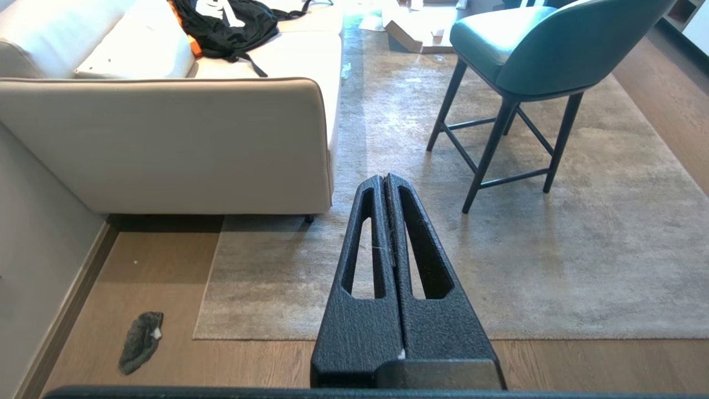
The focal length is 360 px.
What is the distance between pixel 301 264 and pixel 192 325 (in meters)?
0.40

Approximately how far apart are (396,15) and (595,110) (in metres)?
1.25

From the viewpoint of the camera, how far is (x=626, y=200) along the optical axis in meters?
1.45

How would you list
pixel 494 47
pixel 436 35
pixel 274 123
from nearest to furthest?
pixel 274 123 < pixel 494 47 < pixel 436 35

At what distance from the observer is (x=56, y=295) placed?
110.5 cm

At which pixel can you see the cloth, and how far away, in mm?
(140, 341), 1113 mm

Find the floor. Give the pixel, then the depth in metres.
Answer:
(138, 266), 1.276 metres

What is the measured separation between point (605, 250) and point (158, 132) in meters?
1.55

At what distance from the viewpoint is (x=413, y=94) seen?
1.86 metres

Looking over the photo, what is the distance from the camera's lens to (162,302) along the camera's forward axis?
1.20m

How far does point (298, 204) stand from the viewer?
1.19 meters

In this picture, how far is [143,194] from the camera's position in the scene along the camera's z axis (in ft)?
3.78

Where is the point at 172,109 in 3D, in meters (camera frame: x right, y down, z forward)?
(-0.455, -0.233, 0.880)

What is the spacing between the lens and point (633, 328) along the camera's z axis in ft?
3.77

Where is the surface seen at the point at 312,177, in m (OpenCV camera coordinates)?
(-0.132, -0.079, 1.081)

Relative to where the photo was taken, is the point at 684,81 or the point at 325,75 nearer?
the point at 325,75

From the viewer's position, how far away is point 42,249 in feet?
3.44

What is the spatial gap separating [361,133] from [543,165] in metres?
0.82

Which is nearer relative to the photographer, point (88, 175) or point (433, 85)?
point (88, 175)
